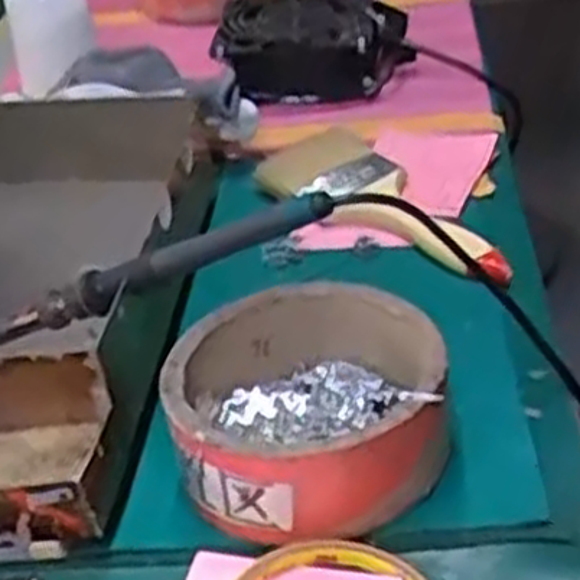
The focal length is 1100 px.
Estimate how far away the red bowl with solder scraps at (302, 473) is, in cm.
49.0
